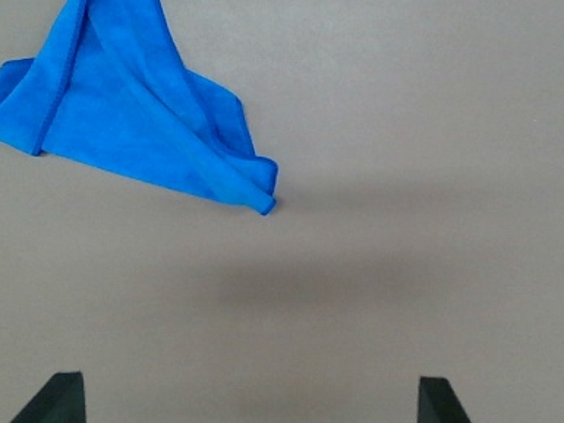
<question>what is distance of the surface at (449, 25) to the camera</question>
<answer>20.6 inches.</answer>
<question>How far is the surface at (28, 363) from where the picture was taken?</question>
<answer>23.3 inches.</answer>
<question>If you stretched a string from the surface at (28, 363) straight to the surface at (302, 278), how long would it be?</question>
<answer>11.6 inches.</answer>
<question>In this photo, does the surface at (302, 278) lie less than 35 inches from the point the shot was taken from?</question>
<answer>Yep.</answer>
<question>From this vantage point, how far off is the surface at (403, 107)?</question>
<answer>21.3 inches.</answer>
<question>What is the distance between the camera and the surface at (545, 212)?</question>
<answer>22.1 inches.</answer>
